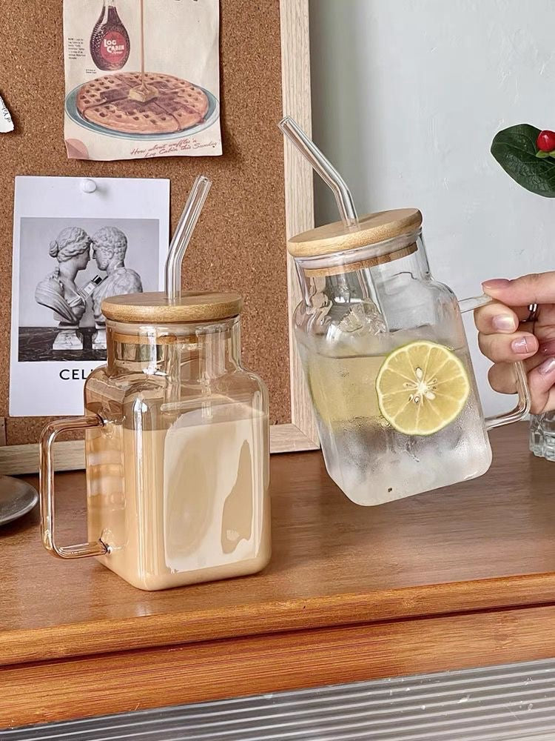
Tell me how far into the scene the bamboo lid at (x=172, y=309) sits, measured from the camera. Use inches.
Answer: 23.6 in.
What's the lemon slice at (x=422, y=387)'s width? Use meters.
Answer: 0.048 m.
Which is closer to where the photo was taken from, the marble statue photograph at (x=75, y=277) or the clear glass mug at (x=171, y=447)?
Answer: The clear glass mug.
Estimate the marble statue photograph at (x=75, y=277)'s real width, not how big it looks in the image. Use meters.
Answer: 0.101 m.
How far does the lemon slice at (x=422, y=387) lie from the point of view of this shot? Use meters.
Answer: 0.631 m.
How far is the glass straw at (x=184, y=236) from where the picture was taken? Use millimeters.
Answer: 637 mm.
